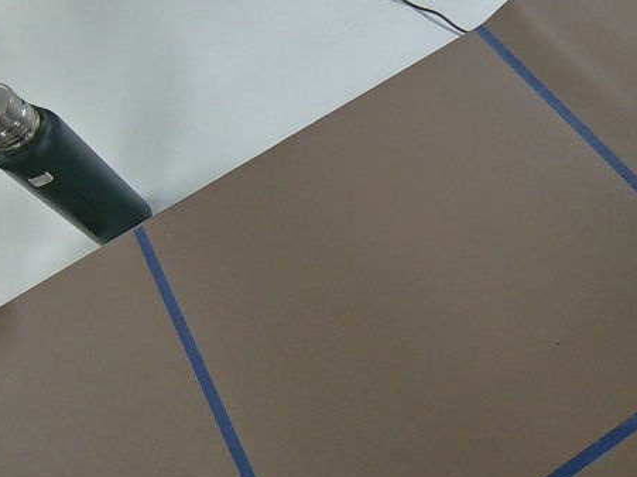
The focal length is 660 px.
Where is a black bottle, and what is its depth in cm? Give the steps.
Location: (61, 177)
Edge pixels: (28, 190), (79, 137)
Size in pixels = sqrt((79 - 28)^2 + (190 - 137)^2) = 74 px
True size: about 6.8 cm
Depth = focal length * true size / size in pixels = 660 * 6.8 / 74 = 60.6 cm
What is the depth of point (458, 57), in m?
0.674
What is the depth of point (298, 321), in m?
0.564
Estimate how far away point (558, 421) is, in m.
0.494
